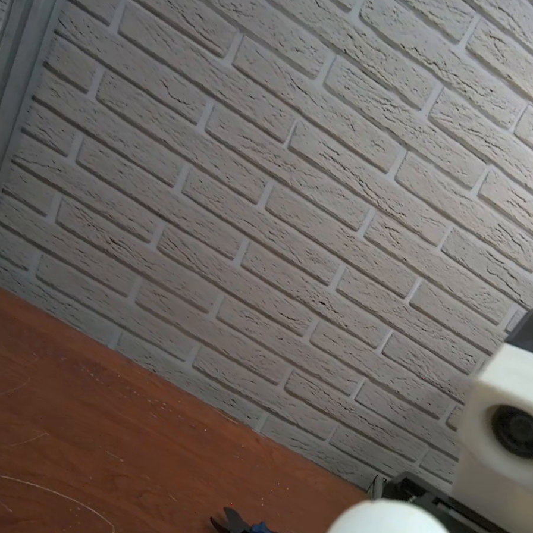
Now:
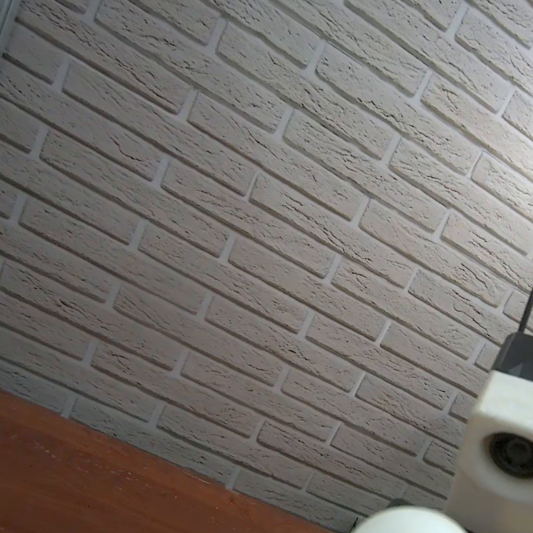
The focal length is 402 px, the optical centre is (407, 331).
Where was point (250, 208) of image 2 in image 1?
[288, 156]
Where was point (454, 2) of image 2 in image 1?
out of view
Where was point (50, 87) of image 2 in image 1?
[108, 28]
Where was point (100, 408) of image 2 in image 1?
[142, 344]
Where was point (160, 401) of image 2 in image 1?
[197, 342]
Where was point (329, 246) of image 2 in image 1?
[363, 198]
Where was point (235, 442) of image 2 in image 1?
[264, 388]
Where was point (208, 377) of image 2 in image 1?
[242, 322]
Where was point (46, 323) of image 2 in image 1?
[97, 259]
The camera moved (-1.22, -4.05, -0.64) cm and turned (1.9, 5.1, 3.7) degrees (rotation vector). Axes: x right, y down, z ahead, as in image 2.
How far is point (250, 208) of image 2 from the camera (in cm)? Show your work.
Same point in image 1: (288, 156)
Lens distortion: small, but non-square pixels can throw off triangulation
Depth ≈ 58.7 cm
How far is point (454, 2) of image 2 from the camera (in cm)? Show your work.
Same point in image 1: out of view, so can't triangulate
Depth ≈ 55.7 cm
